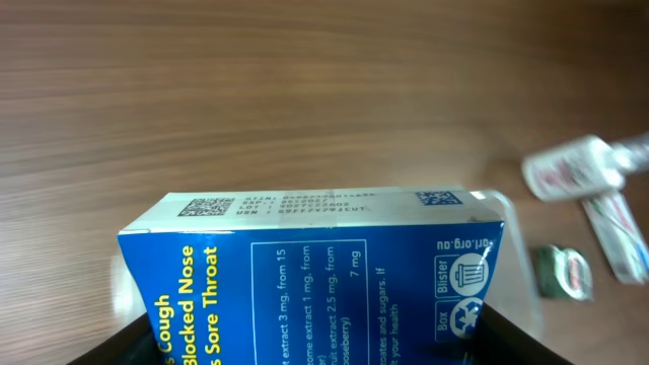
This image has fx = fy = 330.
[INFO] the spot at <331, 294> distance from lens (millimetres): 69
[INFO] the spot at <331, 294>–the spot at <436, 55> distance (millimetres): 464
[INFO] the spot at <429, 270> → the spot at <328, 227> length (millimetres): 23
